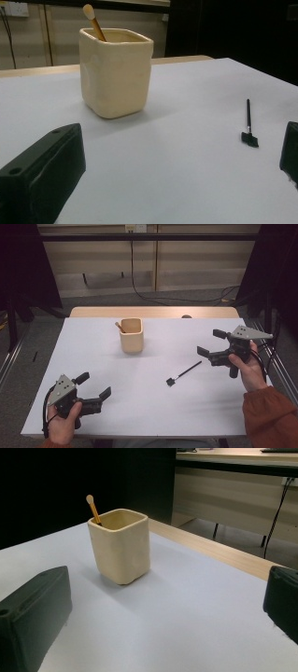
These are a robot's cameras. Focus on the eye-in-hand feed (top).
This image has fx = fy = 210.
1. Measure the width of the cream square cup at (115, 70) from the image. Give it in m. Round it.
approx. 0.10 m
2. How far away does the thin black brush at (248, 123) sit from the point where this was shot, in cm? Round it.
approx. 35 cm
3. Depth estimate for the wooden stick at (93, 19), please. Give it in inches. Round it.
approx. 9 in
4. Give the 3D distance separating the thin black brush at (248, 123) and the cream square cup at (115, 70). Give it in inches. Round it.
approx. 9 in
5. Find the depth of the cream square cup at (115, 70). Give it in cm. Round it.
approx. 26 cm
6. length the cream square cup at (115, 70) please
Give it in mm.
approx. 137 mm
